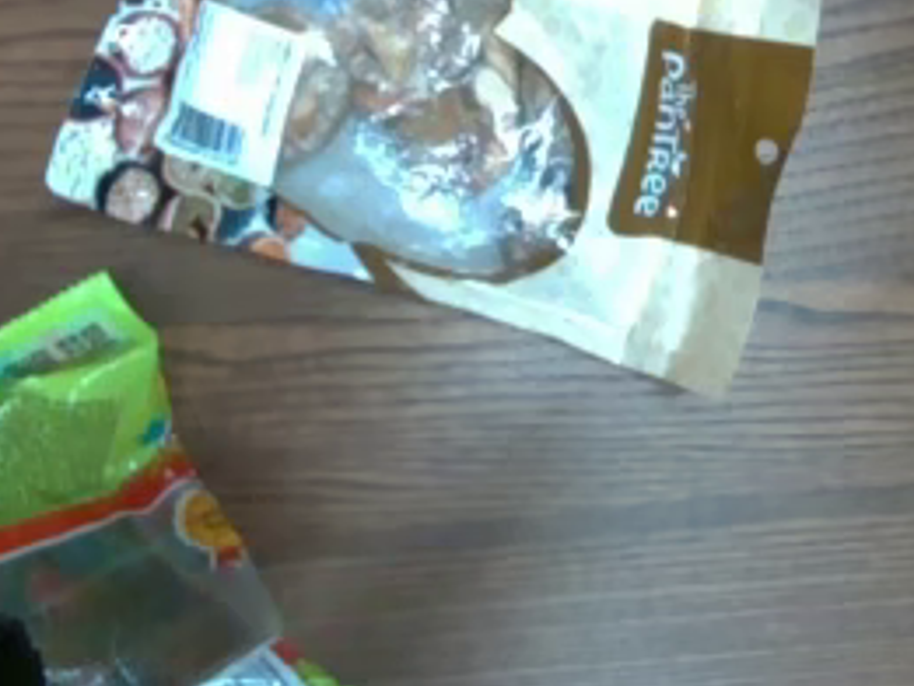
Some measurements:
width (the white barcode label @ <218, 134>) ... 1.4 inches
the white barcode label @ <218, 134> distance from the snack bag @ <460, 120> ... 2.9 inches
